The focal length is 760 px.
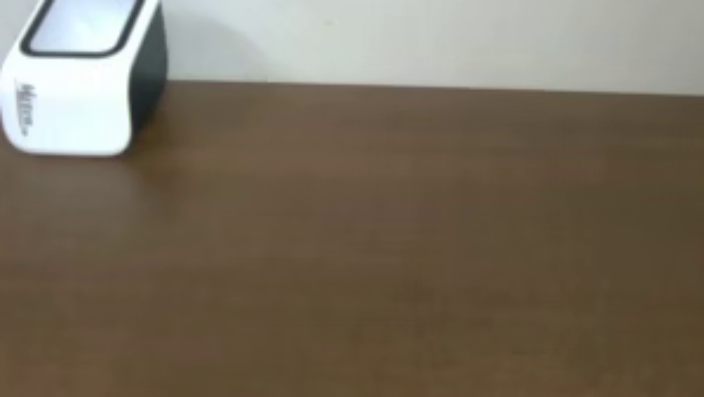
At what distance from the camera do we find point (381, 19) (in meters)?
0.605

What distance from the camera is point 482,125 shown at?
565 millimetres

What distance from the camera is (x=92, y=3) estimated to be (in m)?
0.555

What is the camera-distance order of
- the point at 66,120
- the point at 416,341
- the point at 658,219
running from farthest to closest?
the point at 66,120 → the point at 658,219 → the point at 416,341

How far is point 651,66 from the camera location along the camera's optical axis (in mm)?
601

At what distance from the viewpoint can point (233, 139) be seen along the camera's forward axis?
21.73 inches

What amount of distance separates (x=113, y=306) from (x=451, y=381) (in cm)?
17.5

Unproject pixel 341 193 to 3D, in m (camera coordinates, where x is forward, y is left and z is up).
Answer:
(0.484, 0.006, 0.003)

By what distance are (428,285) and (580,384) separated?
96 millimetres

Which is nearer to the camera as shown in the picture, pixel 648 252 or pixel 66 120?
pixel 648 252

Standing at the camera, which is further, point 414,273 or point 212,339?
point 414,273

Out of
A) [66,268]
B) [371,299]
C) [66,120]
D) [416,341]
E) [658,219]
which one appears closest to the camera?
[416,341]

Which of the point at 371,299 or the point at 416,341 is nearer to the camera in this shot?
the point at 416,341

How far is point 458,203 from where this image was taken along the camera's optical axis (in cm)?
47.3

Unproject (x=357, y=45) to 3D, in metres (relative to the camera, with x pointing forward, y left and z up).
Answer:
(0.619, -0.005, 0.125)

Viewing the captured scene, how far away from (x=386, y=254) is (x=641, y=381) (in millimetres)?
151

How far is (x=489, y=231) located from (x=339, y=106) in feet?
0.659

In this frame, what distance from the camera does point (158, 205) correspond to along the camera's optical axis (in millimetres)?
477

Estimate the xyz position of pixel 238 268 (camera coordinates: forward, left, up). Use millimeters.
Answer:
(417, 61, -38)

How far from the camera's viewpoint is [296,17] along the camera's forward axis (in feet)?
2.006

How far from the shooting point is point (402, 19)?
60.3 centimetres

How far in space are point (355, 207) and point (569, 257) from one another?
13.1 cm

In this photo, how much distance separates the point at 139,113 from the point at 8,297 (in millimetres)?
177
